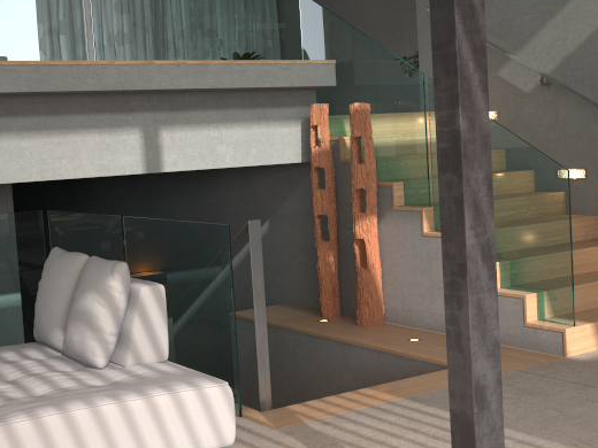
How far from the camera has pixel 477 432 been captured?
3.18 meters

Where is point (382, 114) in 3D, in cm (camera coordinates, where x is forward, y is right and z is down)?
(743, 61, -81)

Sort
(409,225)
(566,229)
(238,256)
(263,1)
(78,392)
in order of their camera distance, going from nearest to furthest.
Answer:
1. (78,392)
2. (566,229)
3. (409,225)
4. (263,1)
5. (238,256)

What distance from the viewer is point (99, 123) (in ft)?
23.2

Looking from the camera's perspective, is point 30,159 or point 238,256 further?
point 238,256

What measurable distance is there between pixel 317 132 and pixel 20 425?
4.57 metres

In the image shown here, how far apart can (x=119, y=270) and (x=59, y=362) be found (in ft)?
1.92

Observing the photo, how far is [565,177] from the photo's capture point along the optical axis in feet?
19.5

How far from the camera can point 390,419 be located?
16.2ft

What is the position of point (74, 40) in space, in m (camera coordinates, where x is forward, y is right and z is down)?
(6.87, -1.49, -1.22)

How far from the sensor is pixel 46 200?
45.1 ft

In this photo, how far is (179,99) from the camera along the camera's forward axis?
24.2ft

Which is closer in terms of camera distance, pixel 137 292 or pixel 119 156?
pixel 137 292

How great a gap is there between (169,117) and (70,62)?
0.93 m

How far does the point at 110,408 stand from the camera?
4051mm

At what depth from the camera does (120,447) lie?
160 inches

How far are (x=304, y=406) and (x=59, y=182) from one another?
8678 mm

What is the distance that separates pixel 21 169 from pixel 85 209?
19.0ft

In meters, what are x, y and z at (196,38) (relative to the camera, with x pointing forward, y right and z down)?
(7.34, -0.73, -1.33)

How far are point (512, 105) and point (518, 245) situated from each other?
2.12 m

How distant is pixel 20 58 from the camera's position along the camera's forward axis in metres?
6.69

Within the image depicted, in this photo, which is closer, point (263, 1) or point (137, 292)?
point (137, 292)

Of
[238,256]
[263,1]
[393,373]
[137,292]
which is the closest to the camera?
[137,292]
